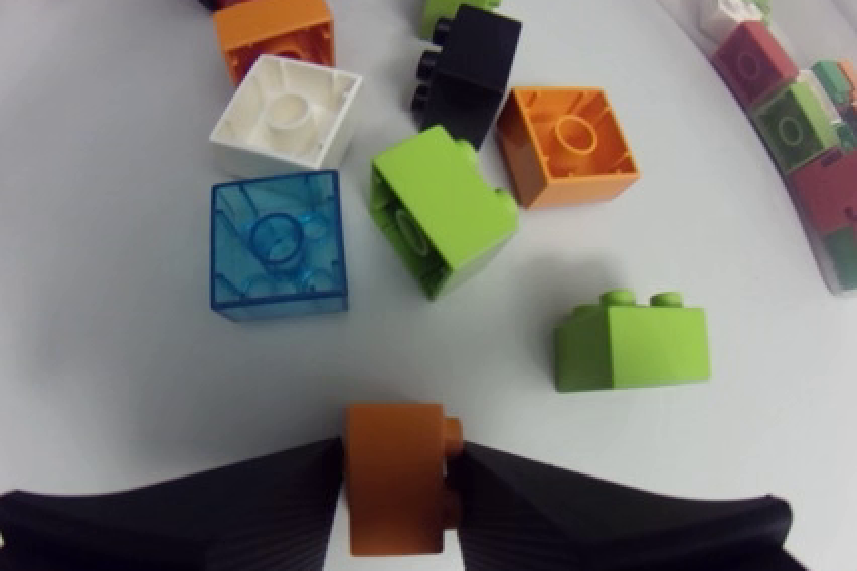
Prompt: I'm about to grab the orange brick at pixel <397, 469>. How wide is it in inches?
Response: 0.8

